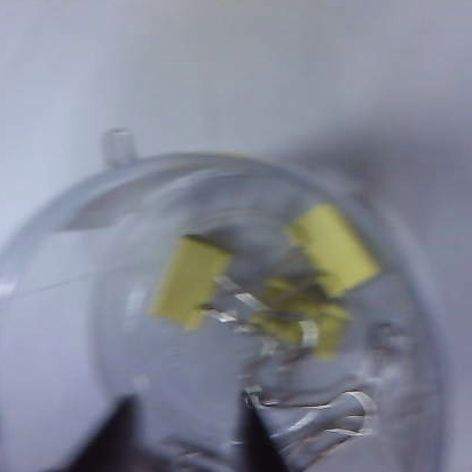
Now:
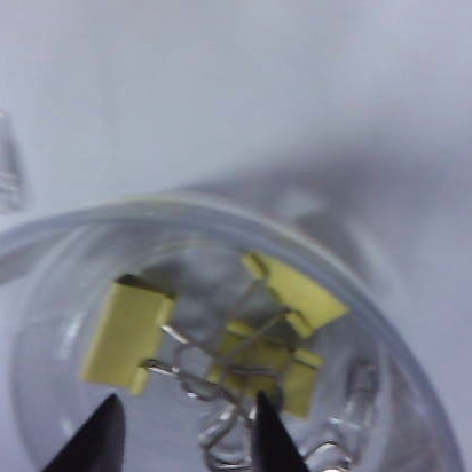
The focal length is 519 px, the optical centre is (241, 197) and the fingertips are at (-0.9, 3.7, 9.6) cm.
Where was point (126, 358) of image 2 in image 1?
[186, 299]
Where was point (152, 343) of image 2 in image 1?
[208, 289]
